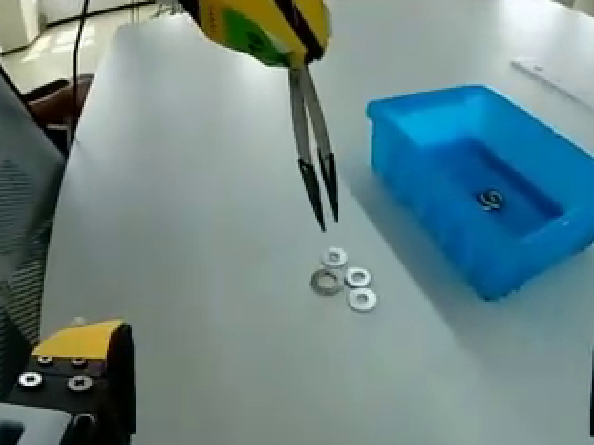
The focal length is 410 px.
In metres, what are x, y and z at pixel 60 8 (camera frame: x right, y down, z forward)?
(-2.723, -2.120, 3.418)

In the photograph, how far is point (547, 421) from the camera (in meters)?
0.153

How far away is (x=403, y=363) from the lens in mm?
191

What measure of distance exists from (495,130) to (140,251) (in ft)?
0.960

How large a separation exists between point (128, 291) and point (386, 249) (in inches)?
6.41

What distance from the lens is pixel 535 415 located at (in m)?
0.157

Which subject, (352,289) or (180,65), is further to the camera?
(180,65)

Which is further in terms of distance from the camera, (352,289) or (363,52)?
(363,52)

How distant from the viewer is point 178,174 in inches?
12.47

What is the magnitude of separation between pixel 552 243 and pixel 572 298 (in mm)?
48

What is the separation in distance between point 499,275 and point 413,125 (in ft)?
0.508

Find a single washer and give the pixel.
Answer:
(487, 199)

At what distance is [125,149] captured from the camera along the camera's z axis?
348 millimetres

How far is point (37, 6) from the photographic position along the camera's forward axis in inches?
128.29

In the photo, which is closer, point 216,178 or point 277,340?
point 277,340

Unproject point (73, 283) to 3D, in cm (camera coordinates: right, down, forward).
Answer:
(-14.7, 4.5, 23.4)

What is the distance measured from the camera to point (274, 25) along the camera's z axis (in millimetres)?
128

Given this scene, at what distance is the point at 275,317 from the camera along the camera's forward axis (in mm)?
217
